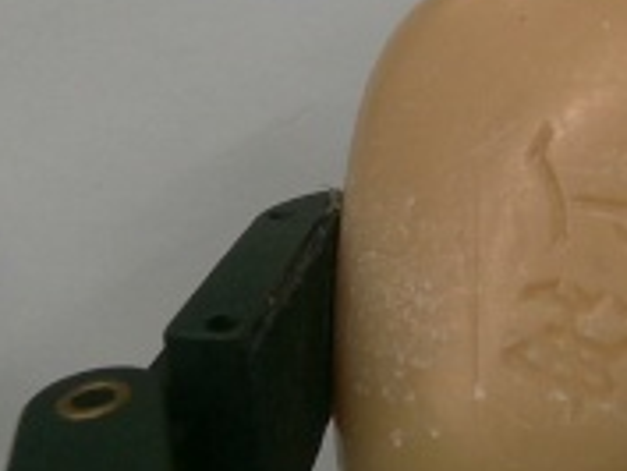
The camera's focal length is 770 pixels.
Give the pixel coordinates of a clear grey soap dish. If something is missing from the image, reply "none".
none
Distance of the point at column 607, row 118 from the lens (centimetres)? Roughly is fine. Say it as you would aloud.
eight centimetres
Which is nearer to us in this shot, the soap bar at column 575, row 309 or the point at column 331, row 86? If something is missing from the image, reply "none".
the soap bar at column 575, row 309
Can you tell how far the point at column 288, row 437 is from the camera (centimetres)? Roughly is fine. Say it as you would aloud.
eight centimetres
